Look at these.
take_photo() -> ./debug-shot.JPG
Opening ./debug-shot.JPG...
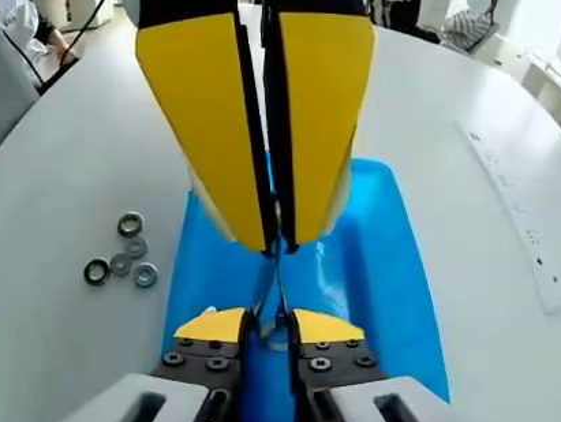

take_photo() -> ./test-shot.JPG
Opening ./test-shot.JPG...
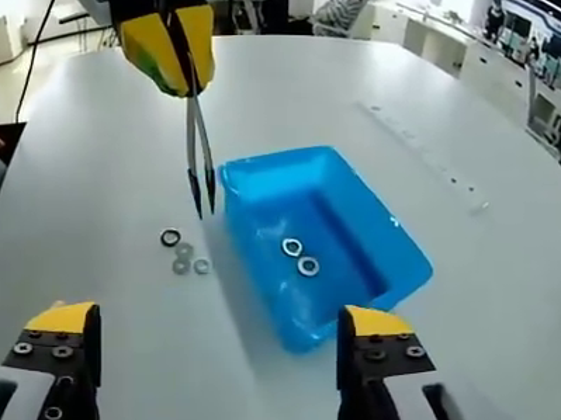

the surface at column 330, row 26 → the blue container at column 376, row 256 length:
214.0 cm
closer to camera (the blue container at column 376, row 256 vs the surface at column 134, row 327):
the surface at column 134, row 327
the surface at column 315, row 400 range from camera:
17.9 cm
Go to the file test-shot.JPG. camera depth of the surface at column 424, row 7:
376.6 cm
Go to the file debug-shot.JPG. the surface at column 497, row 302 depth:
18.3 cm
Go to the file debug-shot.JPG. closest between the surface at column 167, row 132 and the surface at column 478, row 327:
the surface at column 478, row 327
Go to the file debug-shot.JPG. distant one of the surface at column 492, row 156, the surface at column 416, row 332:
the surface at column 492, row 156
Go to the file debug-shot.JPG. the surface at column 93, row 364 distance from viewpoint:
12.2 cm
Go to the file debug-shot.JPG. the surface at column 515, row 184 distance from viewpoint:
28.5 cm
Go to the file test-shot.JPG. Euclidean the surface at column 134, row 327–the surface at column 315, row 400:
14.2 cm
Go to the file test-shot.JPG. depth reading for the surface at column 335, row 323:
17.0 cm
